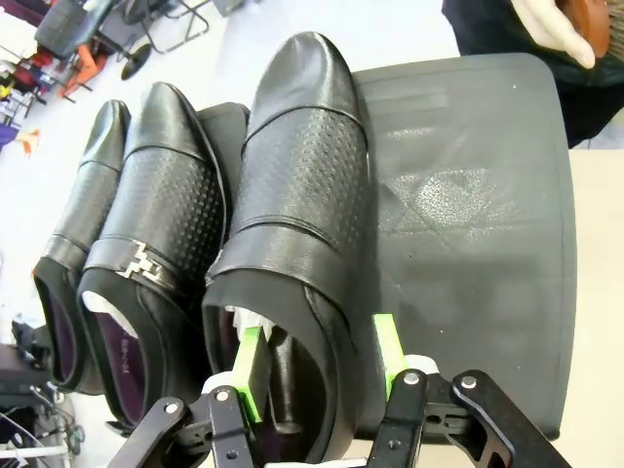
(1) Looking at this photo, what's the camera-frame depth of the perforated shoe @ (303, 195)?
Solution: approx. 17.3 cm
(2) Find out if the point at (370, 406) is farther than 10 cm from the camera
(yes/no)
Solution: yes
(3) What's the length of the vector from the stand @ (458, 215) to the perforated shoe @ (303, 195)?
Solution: approx. 9.7 cm
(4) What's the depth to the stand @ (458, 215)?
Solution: approx. 20.2 cm
